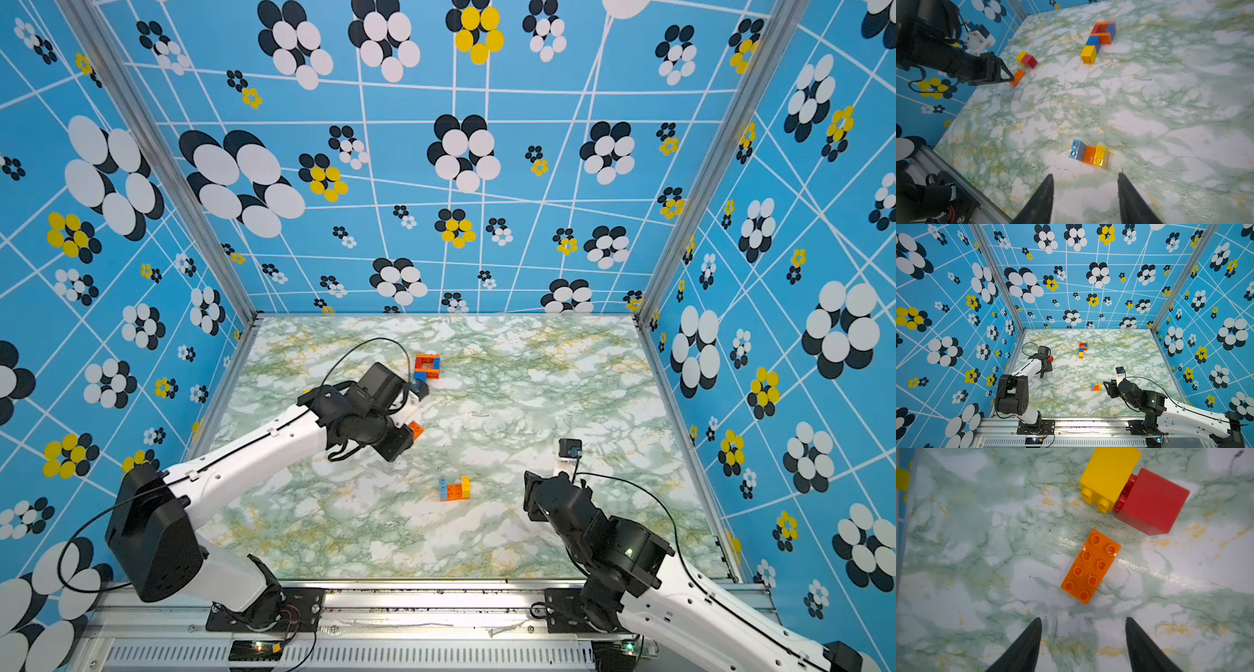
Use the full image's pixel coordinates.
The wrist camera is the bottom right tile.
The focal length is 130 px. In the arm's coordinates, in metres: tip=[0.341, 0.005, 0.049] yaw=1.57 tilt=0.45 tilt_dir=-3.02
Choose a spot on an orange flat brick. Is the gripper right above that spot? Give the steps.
Orange flat brick: pixel (1090, 566)
Spot straight below the gripper: (1082, 606)
Offset right in the picture ≈ 0.008 m
Offset up in the picture ≈ 0.038 m
Picture right, in the arm's axes = (cos(yaw), sin(yaw)) = (cos(1.57), sin(1.57)) = (0.001, 1.000)
Picture up, in the arm's axes = (-sin(yaw), cos(yaw)) = (-1.000, 0.001)
Move = offset right × picture right + offset up × picture up = 0.008 × (0.001, 1.000) + 0.038 × (-1.000, 0.001) = (-0.038, 0.008) m
Target = tip + move = (0.341, 0.005) + (-0.038, 0.008) = (0.303, 0.013) m
Length of the move = √((-0.038)² + 0.008²) = 0.039 m
Lined up (within 0.02 m)? 0.039 ≥ 0.02, so no
